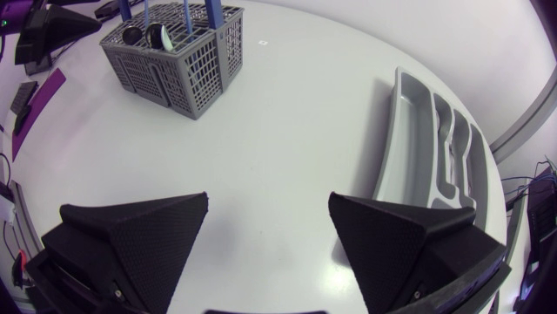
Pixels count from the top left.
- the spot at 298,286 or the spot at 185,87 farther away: the spot at 185,87
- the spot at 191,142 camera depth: 26 cm
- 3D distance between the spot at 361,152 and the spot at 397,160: 7 cm
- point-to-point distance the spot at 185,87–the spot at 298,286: 27 cm
